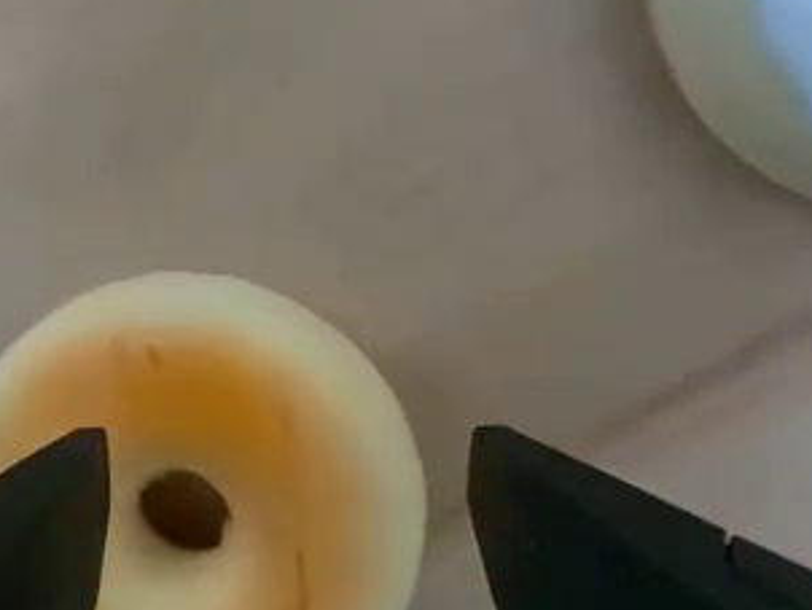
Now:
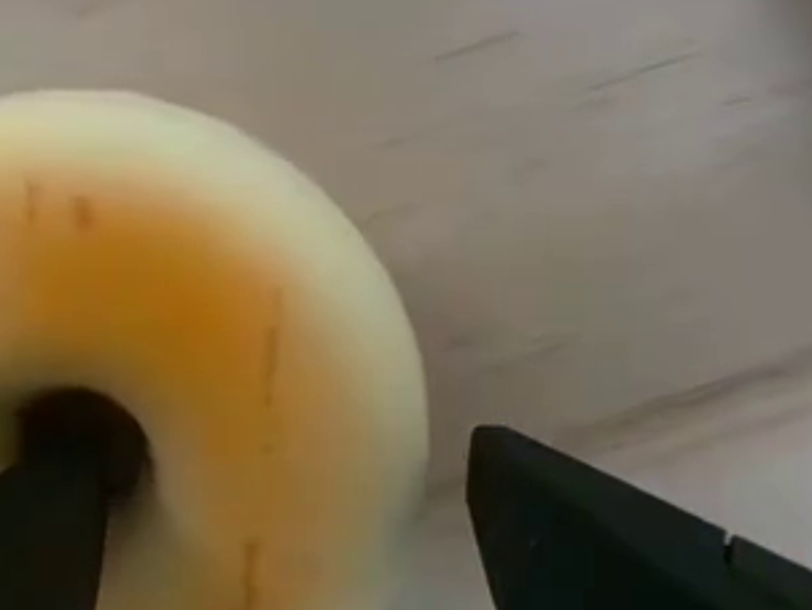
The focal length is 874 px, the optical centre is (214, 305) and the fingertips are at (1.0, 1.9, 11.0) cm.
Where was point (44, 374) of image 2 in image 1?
[149, 464]
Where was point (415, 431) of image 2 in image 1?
[413, 475]
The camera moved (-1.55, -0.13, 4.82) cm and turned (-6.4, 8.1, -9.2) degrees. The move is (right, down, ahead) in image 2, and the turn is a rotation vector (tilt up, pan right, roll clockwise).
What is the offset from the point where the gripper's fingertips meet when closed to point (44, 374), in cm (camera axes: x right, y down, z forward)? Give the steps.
Match in image 1: (149, 464)
Lens distortion: small
Corrected for the turn = (149, 464) rotated by (6.4, -8.1, 9.2) degrees = (7, 345)
Parallax in x = 7 - 44 = -37 px
Pixels from centre = 7 - 214 = -207 px
Depth = (focal length * move right - pixels from centre * move ahead) / parallax = (874 * (-1.55) - (-207) * 4.82) / (-37) = (-1354.7 - (-997.74)) / (-37) = -356.96 / (-37) = 9.6 cm
Right of the camera = (x - centre x) * depth / focal length = (44 - 214) * 9.6 / 874 = -1.9 cm
Down from the camera = (y - centre y) * depth / focal length = (374 - 305) * 9.6 / 874 = 0.8 cm
Offset = (right, down, depth) - fingertips = (-1.9, 0.8, 9.6) - (1.0, 1.9, 11.0) = (-2.9, -1.1, -1.4) cm
Between the fingers? maybe
